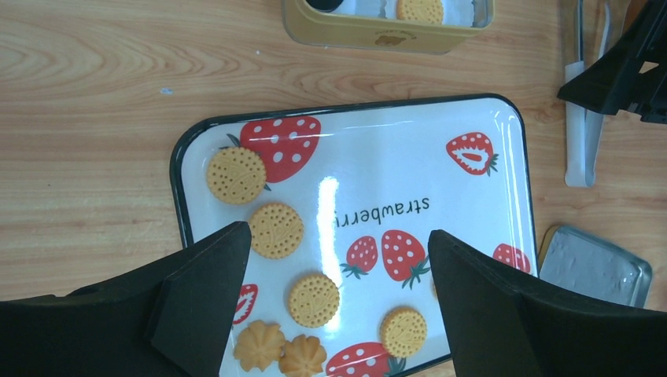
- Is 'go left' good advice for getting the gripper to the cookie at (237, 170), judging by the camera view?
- Yes.
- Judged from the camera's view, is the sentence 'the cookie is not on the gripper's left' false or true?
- False.
